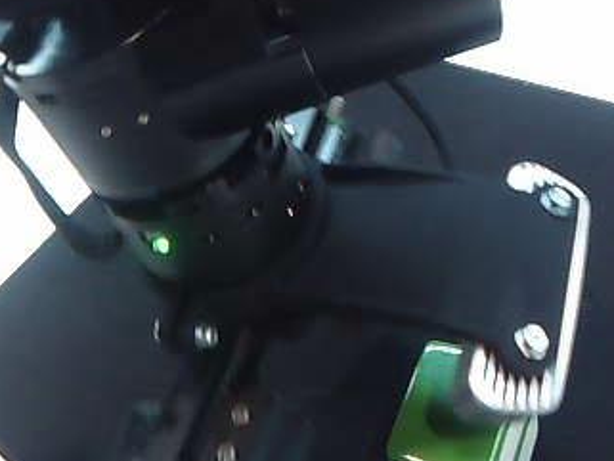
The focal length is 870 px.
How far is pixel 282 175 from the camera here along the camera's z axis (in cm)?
23.3

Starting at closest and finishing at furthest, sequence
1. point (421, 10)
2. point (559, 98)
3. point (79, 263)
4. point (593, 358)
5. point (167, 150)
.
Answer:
1. point (421, 10)
2. point (167, 150)
3. point (593, 358)
4. point (559, 98)
5. point (79, 263)

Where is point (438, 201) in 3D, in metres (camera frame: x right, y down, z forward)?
(0.036, -0.008, 0.246)

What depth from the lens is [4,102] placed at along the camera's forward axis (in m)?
0.204

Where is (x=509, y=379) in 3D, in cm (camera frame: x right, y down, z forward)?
(5.0, 3.7, 22.6)

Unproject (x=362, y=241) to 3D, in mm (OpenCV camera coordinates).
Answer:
(15, 3, 242)

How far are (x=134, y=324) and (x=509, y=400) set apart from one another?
0.225 meters

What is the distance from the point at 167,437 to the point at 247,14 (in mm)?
122

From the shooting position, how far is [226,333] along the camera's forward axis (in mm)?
250

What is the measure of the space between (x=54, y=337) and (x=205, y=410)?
0.197 metres

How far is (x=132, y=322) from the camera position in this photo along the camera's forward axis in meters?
0.407

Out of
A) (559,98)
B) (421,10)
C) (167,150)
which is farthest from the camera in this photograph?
(559,98)

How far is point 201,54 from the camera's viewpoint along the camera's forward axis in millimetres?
183

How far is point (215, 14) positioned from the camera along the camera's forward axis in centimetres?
17.8

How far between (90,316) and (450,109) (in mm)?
202

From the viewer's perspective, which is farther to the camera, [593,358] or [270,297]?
[593,358]

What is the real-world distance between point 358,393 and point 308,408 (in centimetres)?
2.1

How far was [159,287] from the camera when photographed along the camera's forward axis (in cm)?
25.0

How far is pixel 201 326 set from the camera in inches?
9.68

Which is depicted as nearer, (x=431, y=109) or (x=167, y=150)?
(x=167, y=150)

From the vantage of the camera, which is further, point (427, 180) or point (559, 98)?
point (559, 98)

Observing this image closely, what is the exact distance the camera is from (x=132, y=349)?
0.397 metres

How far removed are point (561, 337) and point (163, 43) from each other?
0.398ft
